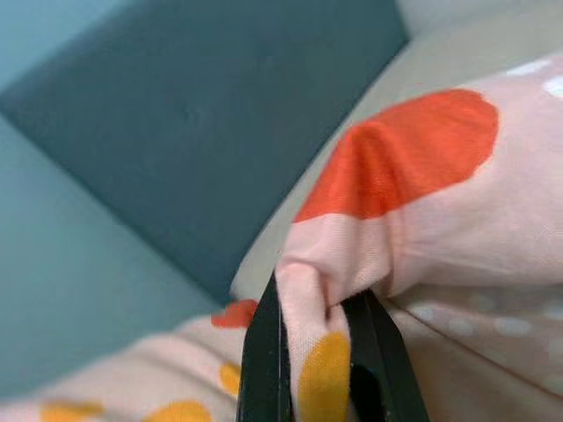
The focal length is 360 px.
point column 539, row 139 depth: 7.0 cm.
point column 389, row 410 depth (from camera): 7.6 cm.
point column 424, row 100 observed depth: 9.2 cm.
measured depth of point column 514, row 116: 7.5 cm.
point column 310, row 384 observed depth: 6.3 cm.
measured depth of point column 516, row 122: 7.4 cm.
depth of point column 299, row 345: 6.6 cm.
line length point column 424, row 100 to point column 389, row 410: 7.4 cm.
